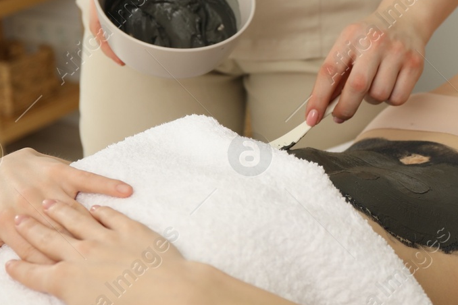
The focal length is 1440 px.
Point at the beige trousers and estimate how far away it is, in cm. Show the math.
Position in the image: (205, 95)
Edge pixels: (81, 97), (384, 106)
Span in the image = √((384 − 81)² + (106 − 97)²) = 303 px
Actual span ≈ 33.7 cm
Depth = focal length × actual span ÷ span in the image = 1440 × 33.7 ÷ 303 = 160.2 cm
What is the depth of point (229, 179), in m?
1.269
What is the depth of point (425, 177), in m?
1.370
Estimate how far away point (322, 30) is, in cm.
160.4
